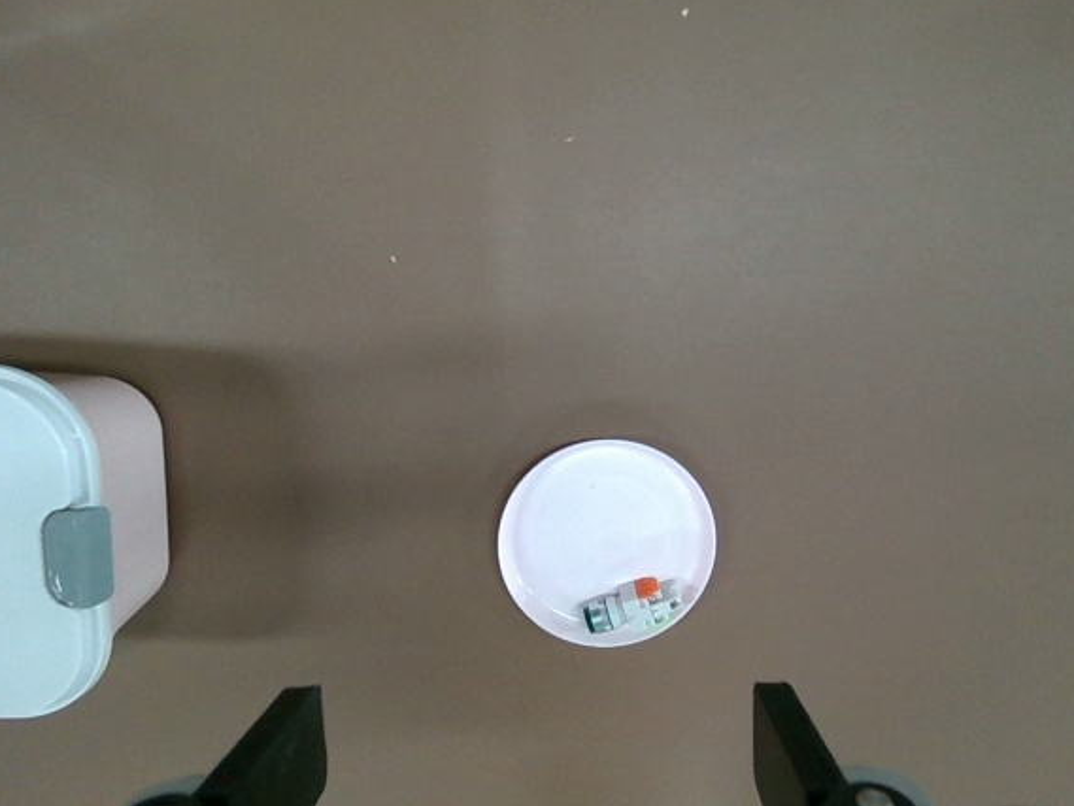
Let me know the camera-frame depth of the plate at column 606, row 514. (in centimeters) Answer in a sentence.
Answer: Measured from the camera, the plate at column 606, row 514 is 63 centimeters away.
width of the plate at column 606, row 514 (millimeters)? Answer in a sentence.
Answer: From the image, the width of the plate at column 606, row 514 is estimated at 184 millimeters.
